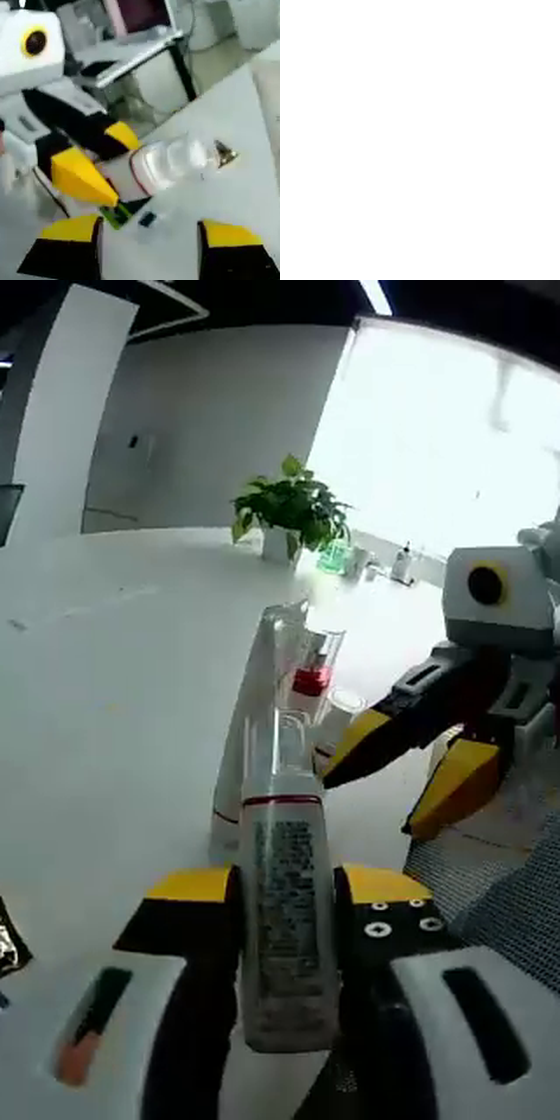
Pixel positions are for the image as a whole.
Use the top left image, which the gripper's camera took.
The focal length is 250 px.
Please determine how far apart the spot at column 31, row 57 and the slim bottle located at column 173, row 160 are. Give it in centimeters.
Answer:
14.6
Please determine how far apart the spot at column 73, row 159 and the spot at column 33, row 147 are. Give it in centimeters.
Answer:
3.2
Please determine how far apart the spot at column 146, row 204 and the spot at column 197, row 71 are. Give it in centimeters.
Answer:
288.4
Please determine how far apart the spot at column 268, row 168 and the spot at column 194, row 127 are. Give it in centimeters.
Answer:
18.8
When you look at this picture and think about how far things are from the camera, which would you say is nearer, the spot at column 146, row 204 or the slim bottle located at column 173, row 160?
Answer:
slim bottle located at column 173, row 160
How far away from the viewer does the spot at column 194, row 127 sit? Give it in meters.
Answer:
0.455
